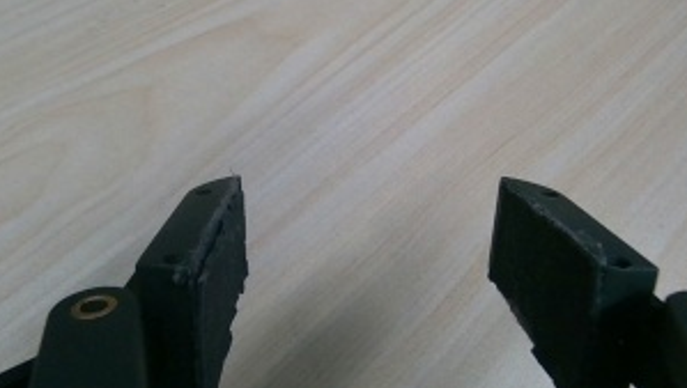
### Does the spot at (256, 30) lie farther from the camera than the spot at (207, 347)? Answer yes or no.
yes

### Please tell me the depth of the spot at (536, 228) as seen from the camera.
3.4 in

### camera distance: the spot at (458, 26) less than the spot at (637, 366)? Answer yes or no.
no

